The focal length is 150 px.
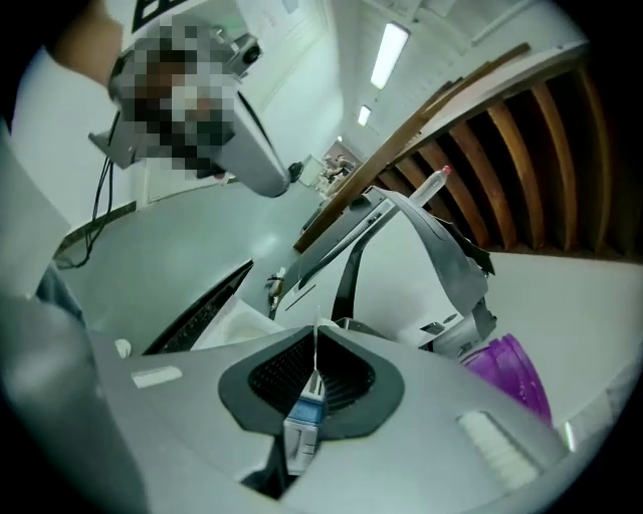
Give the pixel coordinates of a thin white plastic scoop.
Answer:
[301,433]

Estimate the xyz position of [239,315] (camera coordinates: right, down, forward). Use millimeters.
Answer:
(-92, 73, 157)

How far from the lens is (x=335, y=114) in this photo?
2670 mm

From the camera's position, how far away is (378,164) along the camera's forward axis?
1145 millimetres

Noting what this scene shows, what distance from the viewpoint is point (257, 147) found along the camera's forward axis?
8.0 centimetres

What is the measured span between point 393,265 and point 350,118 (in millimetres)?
4784

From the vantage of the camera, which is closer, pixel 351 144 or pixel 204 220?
pixel 204 220

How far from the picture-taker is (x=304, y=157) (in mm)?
3423

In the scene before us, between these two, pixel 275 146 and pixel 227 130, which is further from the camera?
pixel 275 146

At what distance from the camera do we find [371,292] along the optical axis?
1.370 feet

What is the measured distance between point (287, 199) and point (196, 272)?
2045mm

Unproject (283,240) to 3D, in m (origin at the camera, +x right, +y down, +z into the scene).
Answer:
(-0.411, -0.142, 1.746)

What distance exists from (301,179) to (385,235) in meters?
3.865

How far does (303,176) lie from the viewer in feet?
12.195

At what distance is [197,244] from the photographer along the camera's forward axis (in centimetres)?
104.2

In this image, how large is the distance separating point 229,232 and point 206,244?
0.921ft

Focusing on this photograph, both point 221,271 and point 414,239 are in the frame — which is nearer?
point 414,239

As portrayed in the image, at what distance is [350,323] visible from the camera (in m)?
0.192
